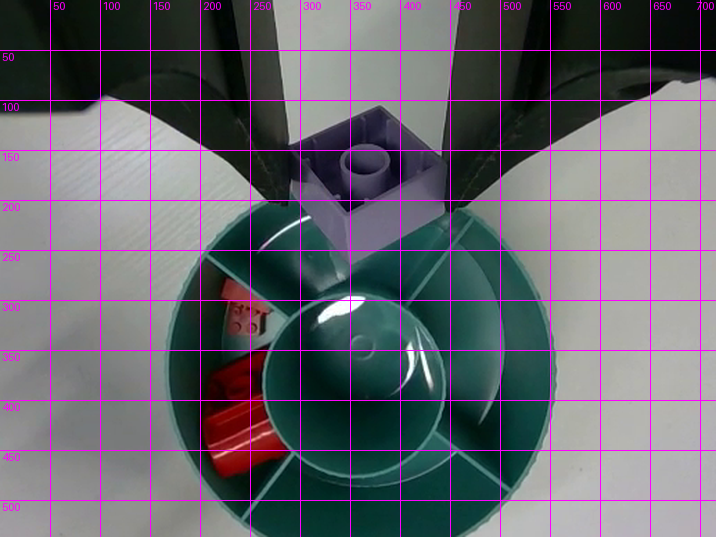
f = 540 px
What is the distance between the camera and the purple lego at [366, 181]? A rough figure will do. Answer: About 149 mm.
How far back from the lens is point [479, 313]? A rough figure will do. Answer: About 274 mm.
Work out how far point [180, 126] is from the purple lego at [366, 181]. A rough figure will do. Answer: About 68 mm.
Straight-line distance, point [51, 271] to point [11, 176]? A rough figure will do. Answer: About 61 mm.
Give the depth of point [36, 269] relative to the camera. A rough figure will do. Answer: About 305 mm.
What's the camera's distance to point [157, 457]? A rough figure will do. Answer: About 305 mm.
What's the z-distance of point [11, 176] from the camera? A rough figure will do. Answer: About 305 mm.
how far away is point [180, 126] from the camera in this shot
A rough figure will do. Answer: About 90 mm.
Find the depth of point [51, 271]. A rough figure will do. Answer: About 305 mm.
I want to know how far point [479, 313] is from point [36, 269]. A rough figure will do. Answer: About 249 mm.
